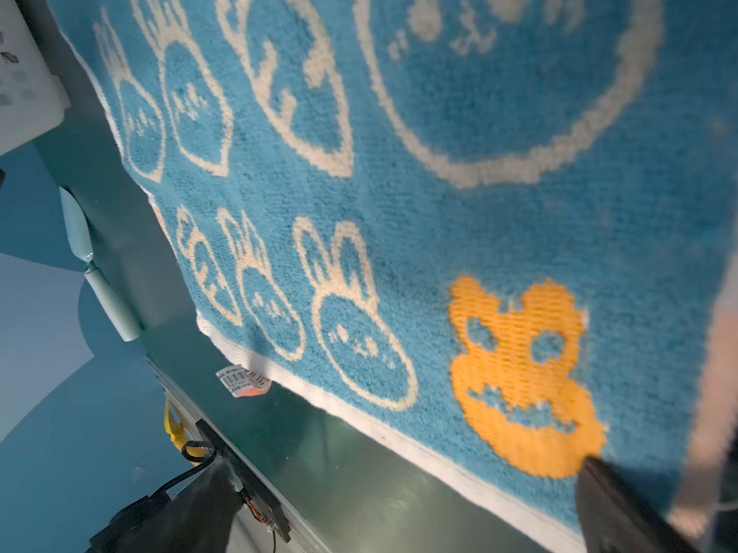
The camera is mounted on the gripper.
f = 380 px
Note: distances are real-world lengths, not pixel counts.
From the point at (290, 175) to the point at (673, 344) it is 0.102 m.
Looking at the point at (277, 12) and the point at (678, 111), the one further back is the point at (277, 12).
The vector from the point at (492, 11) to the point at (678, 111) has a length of 0.032 m.
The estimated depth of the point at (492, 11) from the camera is 0.060 m.
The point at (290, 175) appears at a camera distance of 0.117 m.
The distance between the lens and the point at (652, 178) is 0.055 m.
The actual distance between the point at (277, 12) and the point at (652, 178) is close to 0.088 m.
